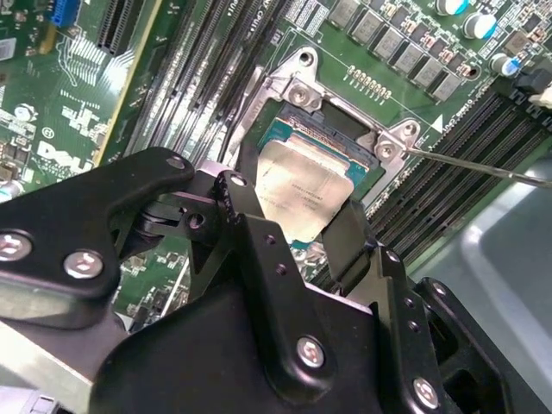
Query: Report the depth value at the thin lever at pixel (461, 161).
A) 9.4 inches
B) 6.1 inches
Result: B
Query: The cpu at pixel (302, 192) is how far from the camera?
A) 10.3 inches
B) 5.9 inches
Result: B
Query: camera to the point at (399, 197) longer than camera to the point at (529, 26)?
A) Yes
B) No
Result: A
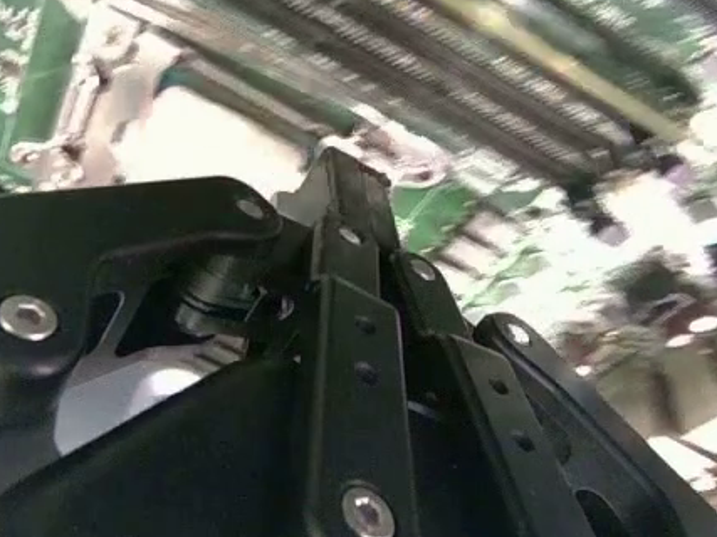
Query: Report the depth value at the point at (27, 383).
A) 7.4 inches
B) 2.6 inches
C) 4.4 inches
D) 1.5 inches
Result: B
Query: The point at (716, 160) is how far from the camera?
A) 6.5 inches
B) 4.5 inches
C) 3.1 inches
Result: A
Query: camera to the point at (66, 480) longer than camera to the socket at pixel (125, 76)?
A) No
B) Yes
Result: A
